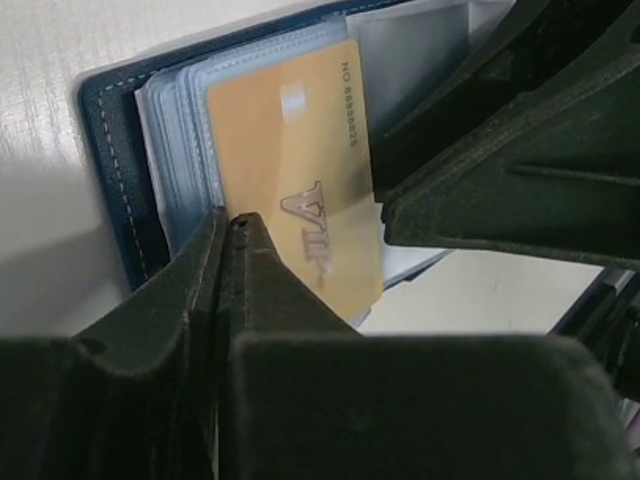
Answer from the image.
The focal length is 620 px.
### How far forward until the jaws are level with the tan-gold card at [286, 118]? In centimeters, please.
2.6 cm

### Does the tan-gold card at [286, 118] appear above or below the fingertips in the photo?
above

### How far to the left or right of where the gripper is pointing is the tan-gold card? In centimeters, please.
right: 1.3 cm

